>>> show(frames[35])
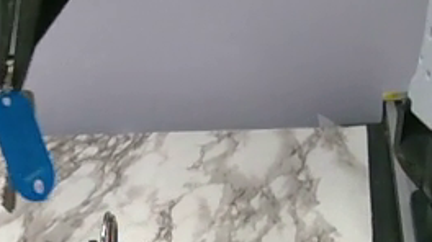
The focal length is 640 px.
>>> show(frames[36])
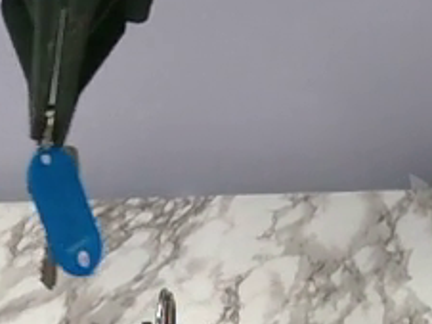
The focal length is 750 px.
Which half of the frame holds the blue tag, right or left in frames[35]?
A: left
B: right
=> A: left
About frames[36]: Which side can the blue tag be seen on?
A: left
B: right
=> A: left
